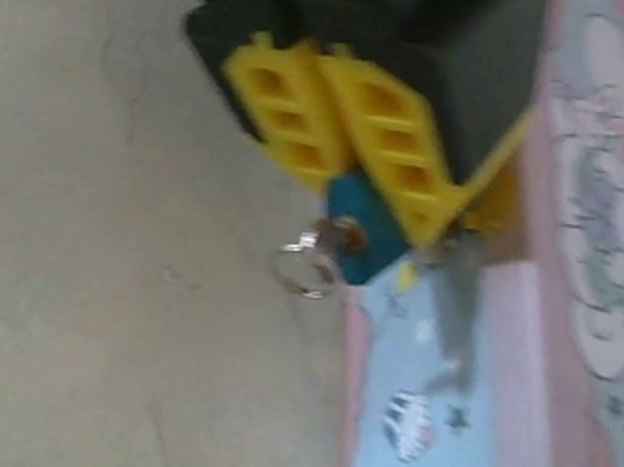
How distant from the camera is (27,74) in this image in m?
0.204

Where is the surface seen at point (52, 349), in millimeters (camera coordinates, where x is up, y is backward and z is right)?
(-27, -186, -60)

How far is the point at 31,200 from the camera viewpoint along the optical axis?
0.194m

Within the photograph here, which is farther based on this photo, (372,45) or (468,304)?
(468,304)

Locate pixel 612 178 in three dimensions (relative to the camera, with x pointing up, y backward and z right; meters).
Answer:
(0.014, -0.201, 0.076)

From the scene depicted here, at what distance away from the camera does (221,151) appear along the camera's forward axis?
229 mm

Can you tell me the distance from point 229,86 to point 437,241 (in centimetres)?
6.8

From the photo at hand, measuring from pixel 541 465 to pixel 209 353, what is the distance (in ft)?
0.287

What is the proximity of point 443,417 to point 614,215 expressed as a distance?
2.57 inches

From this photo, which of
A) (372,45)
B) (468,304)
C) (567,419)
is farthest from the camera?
(468,304)

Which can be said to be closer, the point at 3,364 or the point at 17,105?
the point at 3,364

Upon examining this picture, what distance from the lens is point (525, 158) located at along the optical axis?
0.184 metres

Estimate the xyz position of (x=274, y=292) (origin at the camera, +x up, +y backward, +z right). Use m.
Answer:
(-0.016, -0.224, -0.010)

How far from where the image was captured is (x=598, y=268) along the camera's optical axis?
186mm

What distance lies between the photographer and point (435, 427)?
19.0 centimetres

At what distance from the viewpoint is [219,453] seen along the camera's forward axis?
0.201 m

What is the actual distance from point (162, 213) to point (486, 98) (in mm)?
98

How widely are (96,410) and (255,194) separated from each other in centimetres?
7.6

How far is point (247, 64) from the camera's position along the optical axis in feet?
0.525

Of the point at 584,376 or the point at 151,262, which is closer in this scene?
the point at 584,376

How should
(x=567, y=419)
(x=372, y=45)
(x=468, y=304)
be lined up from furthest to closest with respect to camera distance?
(x=468, y=304) → (x=567, y=419) → (x=372, y=45)

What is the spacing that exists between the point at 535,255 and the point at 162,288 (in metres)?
0.093

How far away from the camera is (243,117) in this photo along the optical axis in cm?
17.8
